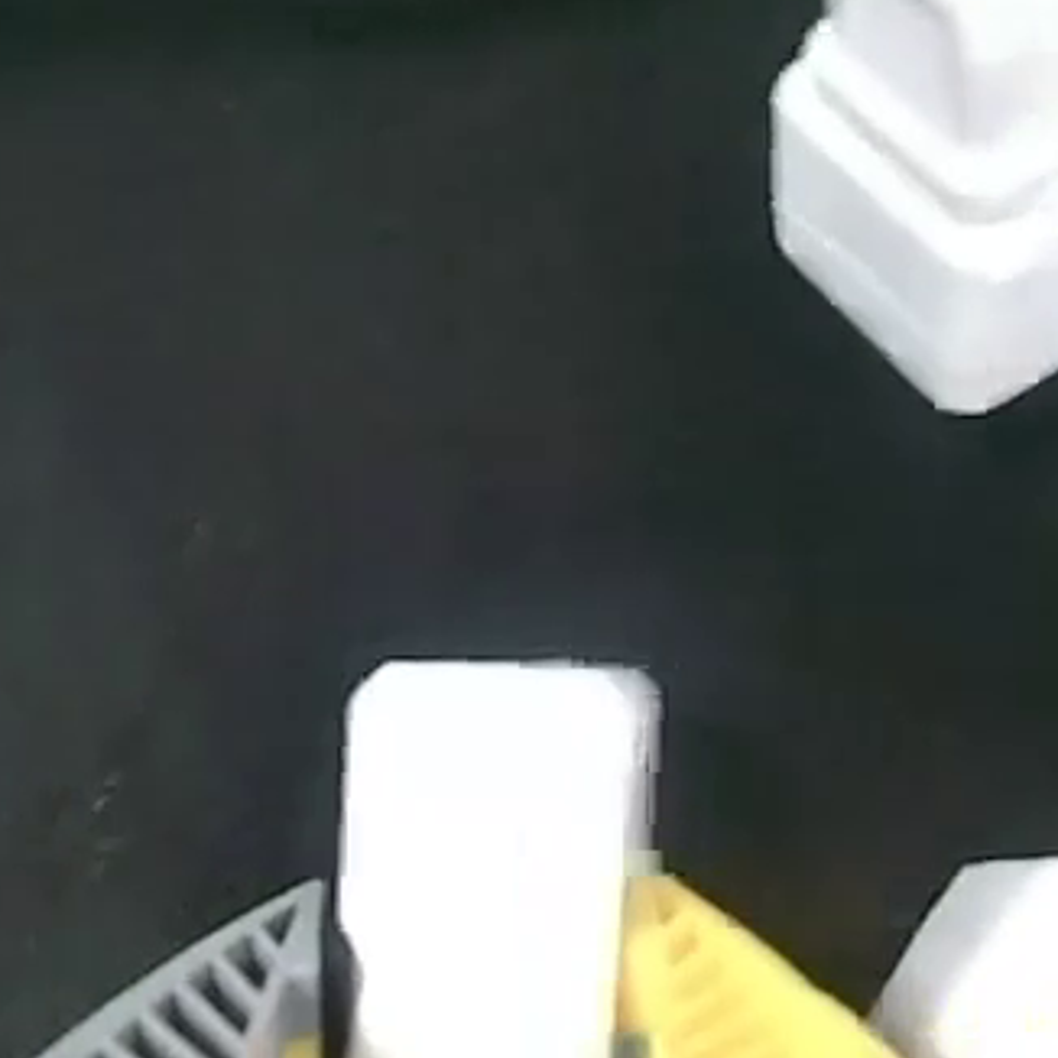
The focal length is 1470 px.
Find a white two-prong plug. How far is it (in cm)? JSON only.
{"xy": [468, 1017], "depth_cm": 11.0}
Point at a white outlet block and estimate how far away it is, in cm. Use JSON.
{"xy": [1053, 170], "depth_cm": 10.7}
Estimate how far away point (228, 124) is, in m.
0.132
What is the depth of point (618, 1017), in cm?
11.3
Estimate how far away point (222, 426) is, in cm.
13.2
